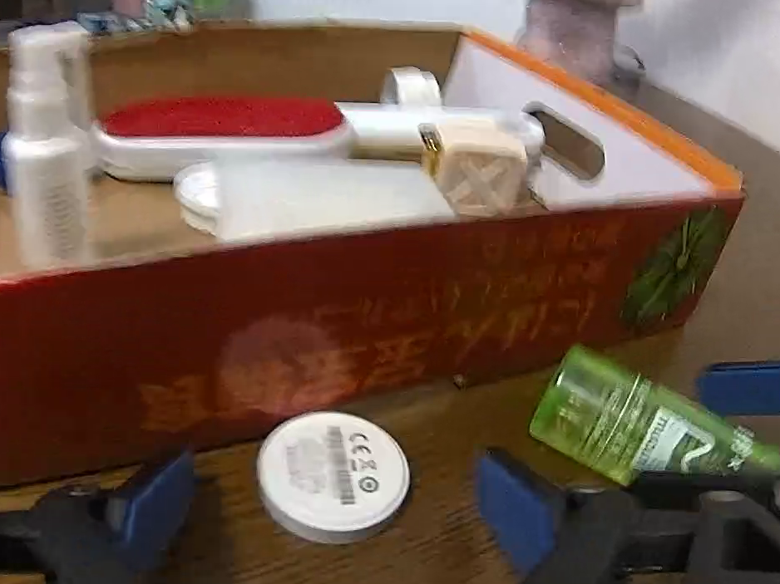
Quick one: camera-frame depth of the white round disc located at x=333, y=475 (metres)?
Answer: Around 0.159 m.
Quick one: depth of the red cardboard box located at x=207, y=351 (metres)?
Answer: Around 0.146 m.
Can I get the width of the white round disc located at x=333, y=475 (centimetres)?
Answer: Maybe 4.1 cm.
